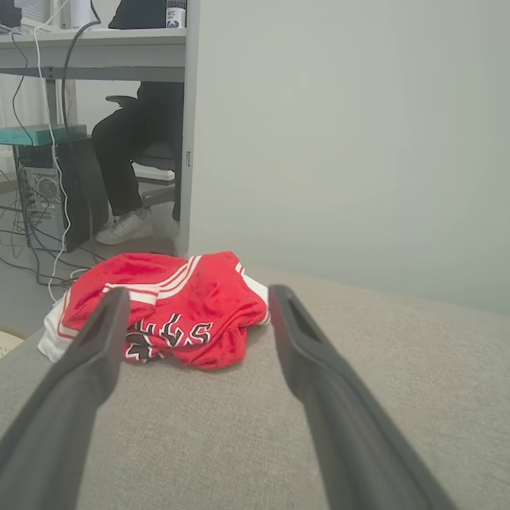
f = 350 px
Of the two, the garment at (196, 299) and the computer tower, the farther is the computer tower.
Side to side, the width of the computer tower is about 14.0 in.
